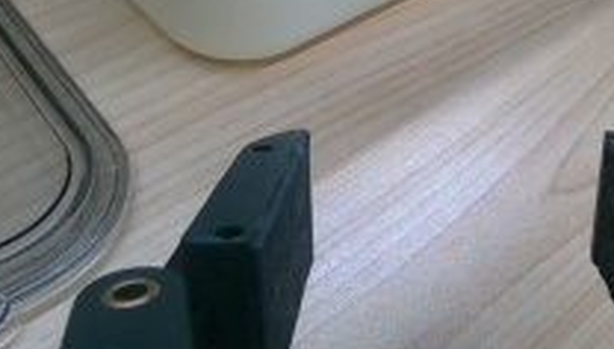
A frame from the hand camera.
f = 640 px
Check whether the distance from the camera to the spot at column 137, row 99 is below 7cm.
(A) Yes
(B) No
B
Along the viewing direction, how far away is the spot at column 84, row 173?
(A) 15.5cm
(B) 7.9cm
A
What's the distance to the spot at column 447, row 78 from the camera position?
(A) 10.4cm
(B) 18.3cm
B
Depth reading at the spot at column 417, row 122?
(A) 17.2cm
(B) 8.6cm
A
